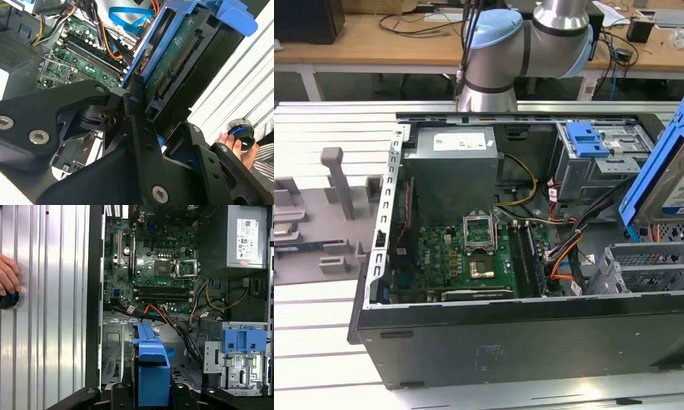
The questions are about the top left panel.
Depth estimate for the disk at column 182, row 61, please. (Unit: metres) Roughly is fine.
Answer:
It's roughly 0.11m from the lens.
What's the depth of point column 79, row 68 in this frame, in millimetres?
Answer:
Close to 463mm.
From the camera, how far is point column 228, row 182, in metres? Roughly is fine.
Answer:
Close to 0.10m.
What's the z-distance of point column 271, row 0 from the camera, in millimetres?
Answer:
Point column 271, row 0 sits about 396mm away.
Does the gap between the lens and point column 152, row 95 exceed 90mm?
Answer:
yes
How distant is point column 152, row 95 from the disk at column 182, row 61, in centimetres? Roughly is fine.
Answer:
I'd say 3cm.
